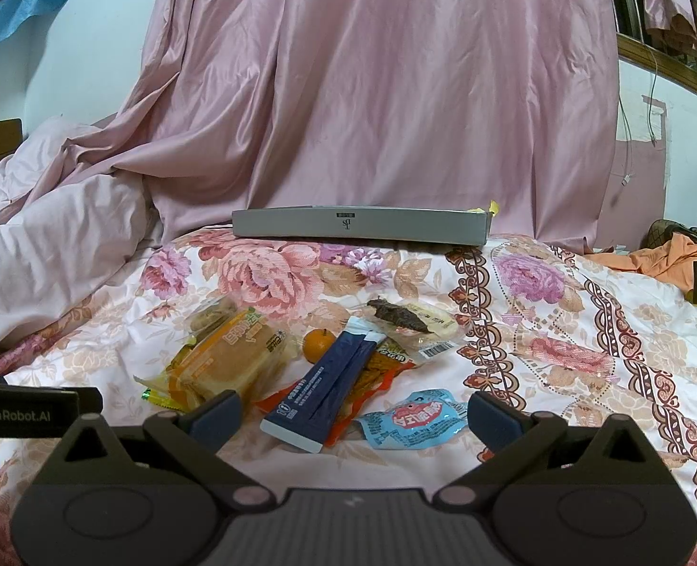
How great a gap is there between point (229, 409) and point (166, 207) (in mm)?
569

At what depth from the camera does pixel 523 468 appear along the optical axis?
0.059m

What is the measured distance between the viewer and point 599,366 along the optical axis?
0.888 feet

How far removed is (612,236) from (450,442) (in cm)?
84.3

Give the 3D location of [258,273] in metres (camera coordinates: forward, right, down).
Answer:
(0.446, -0.117, -0.013)

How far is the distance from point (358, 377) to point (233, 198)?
1.658 ft

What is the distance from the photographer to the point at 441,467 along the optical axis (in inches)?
7.77

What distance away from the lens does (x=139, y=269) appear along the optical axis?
0.511 metres

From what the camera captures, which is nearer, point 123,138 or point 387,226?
point 387,226

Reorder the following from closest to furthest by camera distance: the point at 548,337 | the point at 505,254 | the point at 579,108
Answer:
the point at 548,337, the point at 505,254, the point at 579,108

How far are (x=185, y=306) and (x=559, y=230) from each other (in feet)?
2.441

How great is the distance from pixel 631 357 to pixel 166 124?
0.873 m

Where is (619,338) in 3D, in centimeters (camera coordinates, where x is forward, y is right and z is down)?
(31.0, 31.0, 5.7)

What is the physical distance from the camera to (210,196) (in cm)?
63.0

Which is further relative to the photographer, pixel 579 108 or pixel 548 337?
pixel 579 108

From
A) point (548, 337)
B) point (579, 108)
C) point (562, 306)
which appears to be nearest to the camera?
point (548, 337)

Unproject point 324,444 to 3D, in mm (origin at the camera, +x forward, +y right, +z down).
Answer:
(215, -16, 107)

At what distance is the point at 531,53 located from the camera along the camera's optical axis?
0.605 m

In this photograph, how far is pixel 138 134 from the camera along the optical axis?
60.2 centimetres

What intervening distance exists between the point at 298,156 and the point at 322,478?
668 millimetres

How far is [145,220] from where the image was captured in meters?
0.560

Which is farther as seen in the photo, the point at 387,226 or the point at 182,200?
the point at 182,200

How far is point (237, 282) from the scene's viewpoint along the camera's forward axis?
1.483 feet
